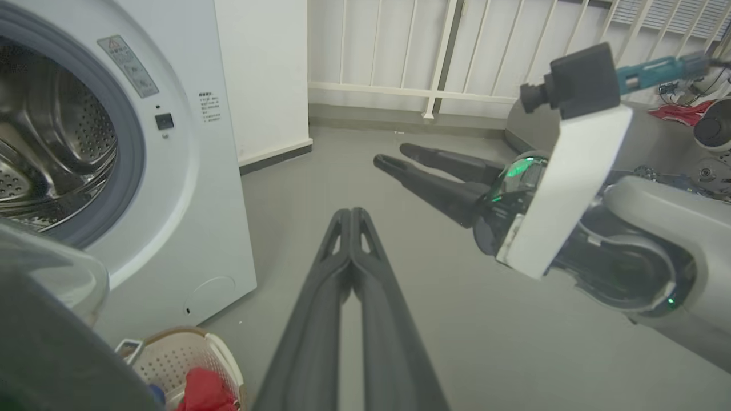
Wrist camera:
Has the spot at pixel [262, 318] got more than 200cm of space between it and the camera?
No.
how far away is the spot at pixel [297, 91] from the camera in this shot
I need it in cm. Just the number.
120.6
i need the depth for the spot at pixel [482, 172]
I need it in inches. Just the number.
9.1
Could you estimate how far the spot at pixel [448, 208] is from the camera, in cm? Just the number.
19.1
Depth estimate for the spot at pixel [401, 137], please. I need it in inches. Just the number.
62.2
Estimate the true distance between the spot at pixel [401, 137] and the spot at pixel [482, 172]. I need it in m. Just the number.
1.391
